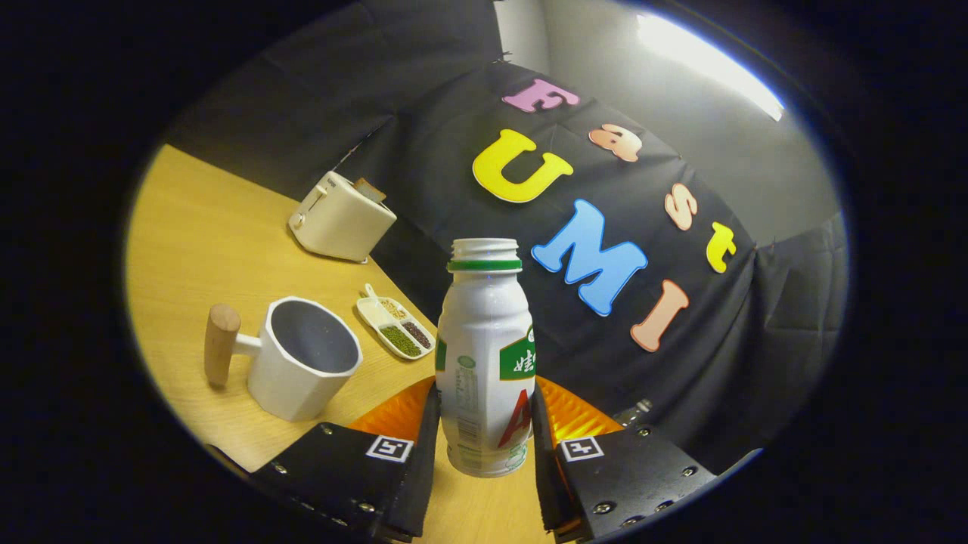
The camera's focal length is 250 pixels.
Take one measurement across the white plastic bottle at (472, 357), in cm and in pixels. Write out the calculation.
Actual size ≈ 4.8 cm
Edges: (435, 357), (535, 357)
Apparent size = 535 - 435 = 100 px
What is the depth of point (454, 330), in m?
0.11
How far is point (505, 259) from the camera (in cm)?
10.8
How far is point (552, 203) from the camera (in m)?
0.68
